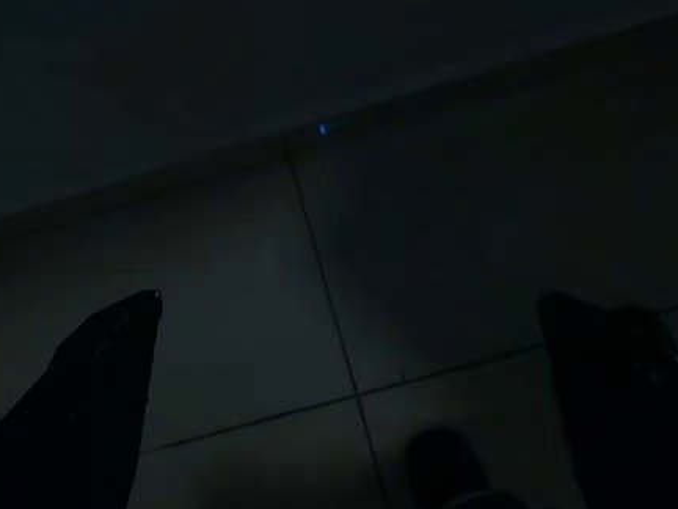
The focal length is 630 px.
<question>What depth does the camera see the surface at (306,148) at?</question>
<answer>Around 68 cm.</answer>
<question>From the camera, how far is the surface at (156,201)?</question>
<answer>Around 68 cm.</answer>
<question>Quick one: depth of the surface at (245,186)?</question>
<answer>Around 68 cm.</answer>
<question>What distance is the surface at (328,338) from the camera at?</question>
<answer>Around 66 cm.</answer>
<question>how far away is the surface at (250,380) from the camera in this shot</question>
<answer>Around 66 cm.</answer>
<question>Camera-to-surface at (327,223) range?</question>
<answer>Around 68 cm.</answer>
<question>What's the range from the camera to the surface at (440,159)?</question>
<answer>Around 68 cm.</answer>
